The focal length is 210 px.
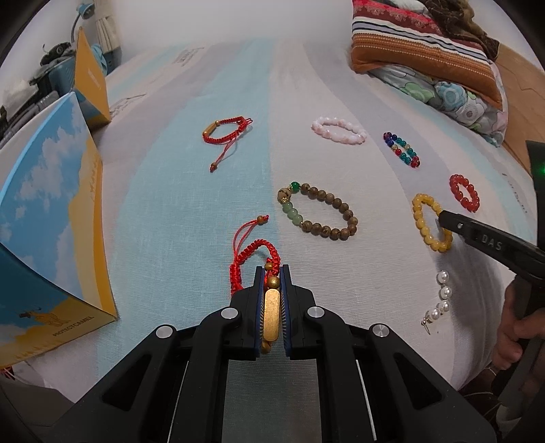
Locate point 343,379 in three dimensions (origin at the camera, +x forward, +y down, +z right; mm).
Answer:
(45, 44, 20)

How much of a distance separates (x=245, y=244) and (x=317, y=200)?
76mm

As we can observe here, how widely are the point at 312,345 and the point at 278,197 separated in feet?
0.44

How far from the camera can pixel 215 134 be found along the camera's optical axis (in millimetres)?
241

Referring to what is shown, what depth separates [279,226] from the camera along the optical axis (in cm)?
16.6

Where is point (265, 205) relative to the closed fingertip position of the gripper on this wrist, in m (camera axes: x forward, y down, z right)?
(0.047, -0.050, -0.004)

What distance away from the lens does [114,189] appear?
185 mm

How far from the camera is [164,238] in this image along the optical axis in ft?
0.51

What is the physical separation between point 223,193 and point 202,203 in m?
0.02

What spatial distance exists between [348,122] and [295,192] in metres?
0.20

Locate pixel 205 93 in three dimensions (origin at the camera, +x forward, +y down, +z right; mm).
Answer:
(356, -267, -136)

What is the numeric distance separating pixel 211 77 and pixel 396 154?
0.50 meters

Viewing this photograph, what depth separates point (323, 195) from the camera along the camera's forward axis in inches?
7.10

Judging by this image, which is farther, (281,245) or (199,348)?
(281,245)

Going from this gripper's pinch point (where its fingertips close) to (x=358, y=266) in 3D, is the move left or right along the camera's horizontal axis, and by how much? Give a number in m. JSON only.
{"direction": "right", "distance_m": 0.067}

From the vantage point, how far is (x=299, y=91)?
14.95 inches

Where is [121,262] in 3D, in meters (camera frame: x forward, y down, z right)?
(0.140, 0.032, -0.125)

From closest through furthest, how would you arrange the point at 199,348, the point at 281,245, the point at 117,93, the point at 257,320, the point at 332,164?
1. the point at 199,348
2. the point at 257,320
3. the point at 281,245
4. the point at 332,164
5. the point at 117,93

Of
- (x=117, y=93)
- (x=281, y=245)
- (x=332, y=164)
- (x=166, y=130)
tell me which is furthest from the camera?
(x=117, y=93)

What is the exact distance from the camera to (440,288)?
0.14 metres

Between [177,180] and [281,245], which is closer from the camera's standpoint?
[281,245]

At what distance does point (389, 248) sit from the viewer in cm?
15.9

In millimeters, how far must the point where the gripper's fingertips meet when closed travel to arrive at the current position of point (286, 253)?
29

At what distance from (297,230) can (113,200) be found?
0.19m

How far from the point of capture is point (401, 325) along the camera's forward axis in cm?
12.1

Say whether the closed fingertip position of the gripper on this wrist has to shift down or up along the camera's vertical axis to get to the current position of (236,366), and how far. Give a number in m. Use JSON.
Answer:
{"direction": "down", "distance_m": 0.053}

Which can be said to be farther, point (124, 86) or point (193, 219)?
point (124, 86)
